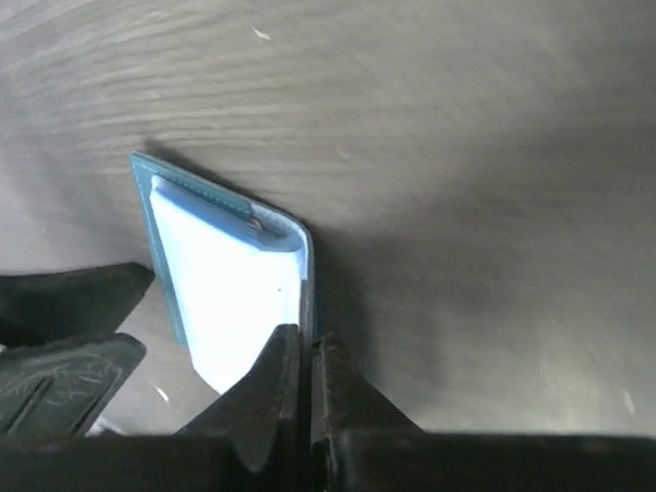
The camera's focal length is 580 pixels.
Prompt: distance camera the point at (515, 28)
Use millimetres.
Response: 104

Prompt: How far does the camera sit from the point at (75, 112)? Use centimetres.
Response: 23.8

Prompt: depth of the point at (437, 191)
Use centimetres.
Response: 13.5

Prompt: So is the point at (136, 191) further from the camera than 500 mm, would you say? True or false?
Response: False.

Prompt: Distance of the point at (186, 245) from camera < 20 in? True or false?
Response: True.

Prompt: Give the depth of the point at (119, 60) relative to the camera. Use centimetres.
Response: 19.5

